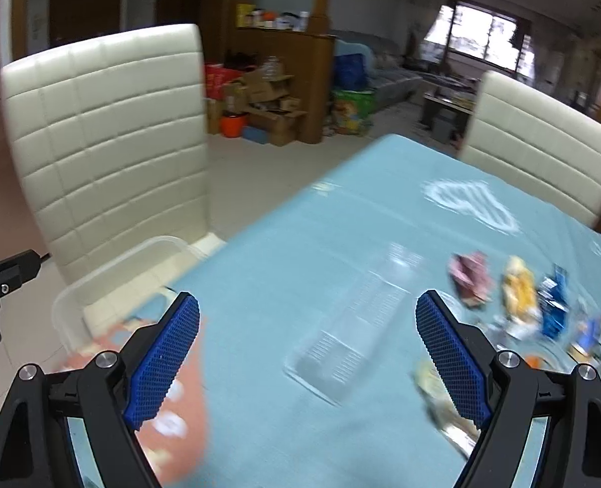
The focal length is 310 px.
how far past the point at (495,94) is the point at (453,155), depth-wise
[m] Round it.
2.0

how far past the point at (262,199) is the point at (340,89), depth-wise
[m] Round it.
0.6

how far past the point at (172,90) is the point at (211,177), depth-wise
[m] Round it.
1.3

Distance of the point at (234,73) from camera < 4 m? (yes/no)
yes

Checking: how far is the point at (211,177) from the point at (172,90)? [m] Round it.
1.4

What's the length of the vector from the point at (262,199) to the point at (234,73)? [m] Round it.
1.1

